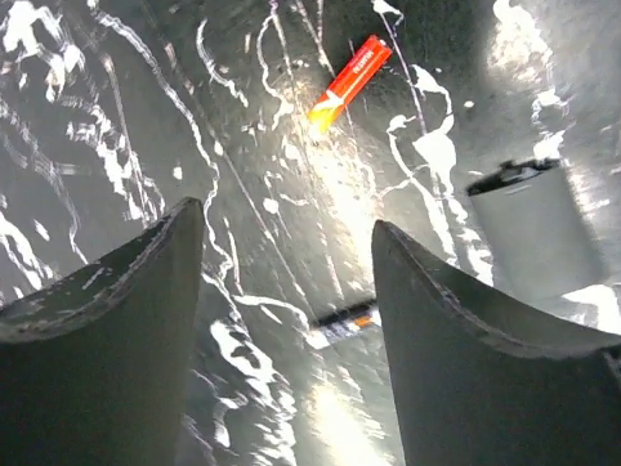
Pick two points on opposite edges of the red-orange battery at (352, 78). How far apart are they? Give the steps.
Actual size: about 4.6 cm
Opposite edges: (311, 126), (383, 43)
Size in pixels = sqrt((383 - 311)^2 + (126 - 43)^2) = 110 px
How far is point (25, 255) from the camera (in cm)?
29.9
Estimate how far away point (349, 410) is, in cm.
27.7
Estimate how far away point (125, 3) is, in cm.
21.9
